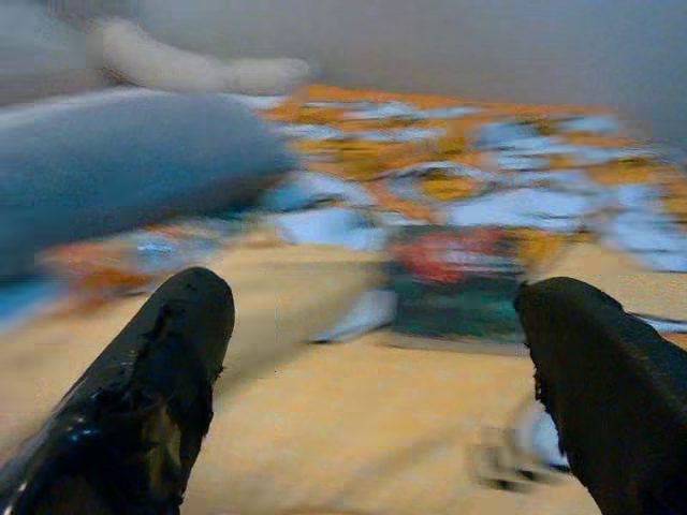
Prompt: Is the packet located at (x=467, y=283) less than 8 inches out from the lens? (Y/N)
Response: N

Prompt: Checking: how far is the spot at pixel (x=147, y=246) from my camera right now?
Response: roughly 15.0 inches

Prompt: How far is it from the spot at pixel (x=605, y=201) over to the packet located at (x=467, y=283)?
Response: roughly 12.9 inches

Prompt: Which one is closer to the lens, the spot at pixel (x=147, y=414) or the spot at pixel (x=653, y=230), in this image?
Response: the spot at pixel (x=147, y=414)

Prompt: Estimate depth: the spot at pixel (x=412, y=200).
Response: roughly 24.5 inches

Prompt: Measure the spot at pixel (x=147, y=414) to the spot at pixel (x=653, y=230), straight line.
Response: roughly 24.4 inches

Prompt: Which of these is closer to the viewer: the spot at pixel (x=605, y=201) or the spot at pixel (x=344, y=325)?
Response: the spot at pixel (x=344, y=325)

